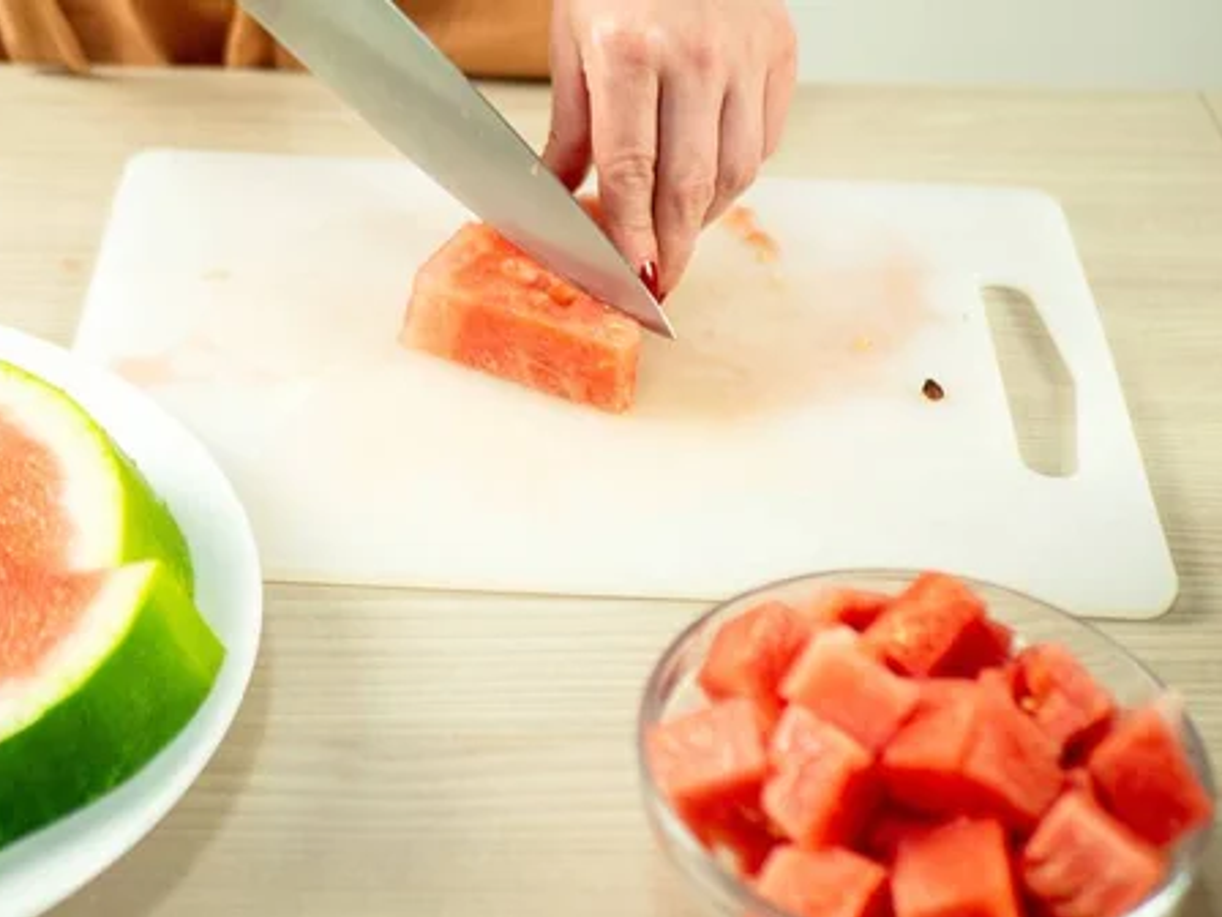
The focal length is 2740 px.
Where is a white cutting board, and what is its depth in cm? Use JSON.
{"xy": [699, 429], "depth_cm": 89.3}
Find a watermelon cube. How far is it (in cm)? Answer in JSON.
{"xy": [522, 323], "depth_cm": 89.9}
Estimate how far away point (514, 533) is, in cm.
84.9
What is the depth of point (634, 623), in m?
0.825
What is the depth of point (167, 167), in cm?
99.6
